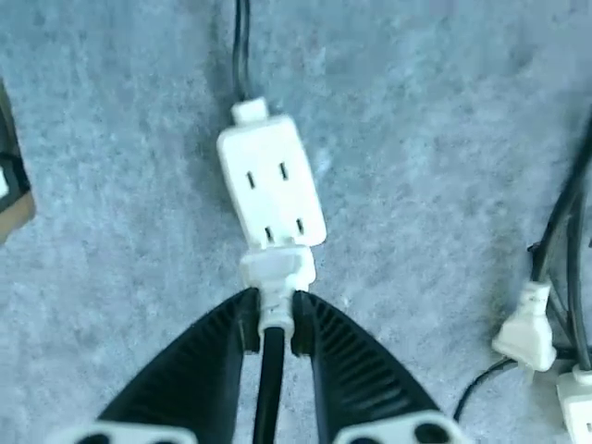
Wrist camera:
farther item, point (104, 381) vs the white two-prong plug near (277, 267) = point (104, 381)
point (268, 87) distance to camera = 153 mm
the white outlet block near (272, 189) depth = 147 mm
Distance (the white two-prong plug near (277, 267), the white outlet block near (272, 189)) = 30 mm
